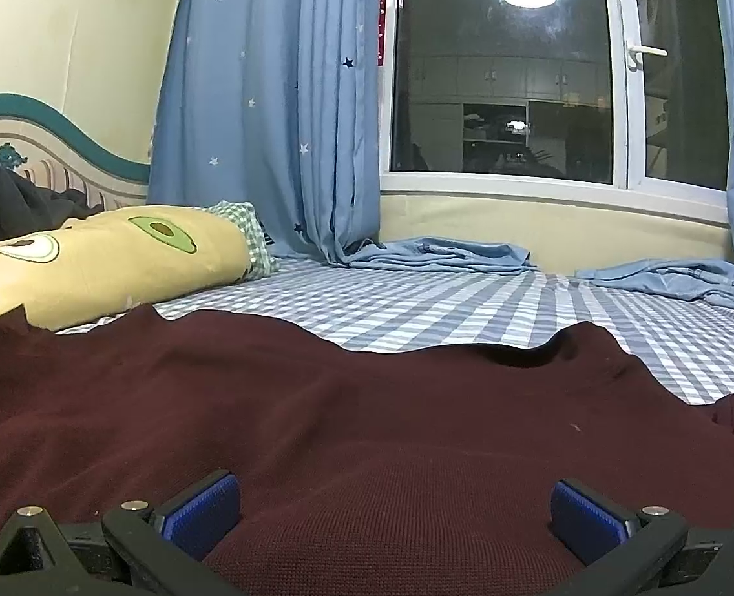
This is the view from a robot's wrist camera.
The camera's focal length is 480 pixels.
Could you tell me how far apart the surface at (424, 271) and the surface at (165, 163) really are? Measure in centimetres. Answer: 113.2cm
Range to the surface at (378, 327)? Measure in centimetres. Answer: 60.0cm
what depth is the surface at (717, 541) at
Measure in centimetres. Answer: 6.6cm
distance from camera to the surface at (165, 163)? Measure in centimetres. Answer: 173.9cm
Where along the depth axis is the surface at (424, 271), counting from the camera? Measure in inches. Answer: 52.9in
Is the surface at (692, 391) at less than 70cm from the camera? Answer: Yes
